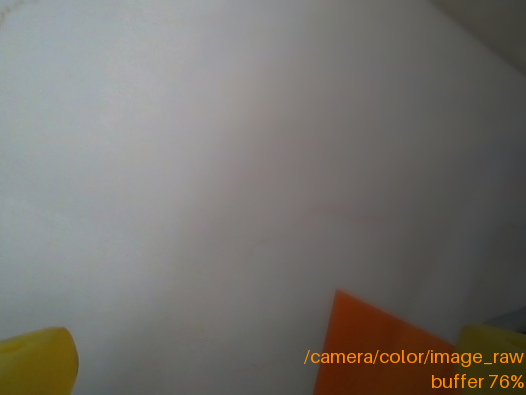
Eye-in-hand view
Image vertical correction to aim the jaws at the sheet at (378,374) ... down
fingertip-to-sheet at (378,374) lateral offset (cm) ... 8.1 right
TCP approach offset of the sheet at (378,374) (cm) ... 11.5
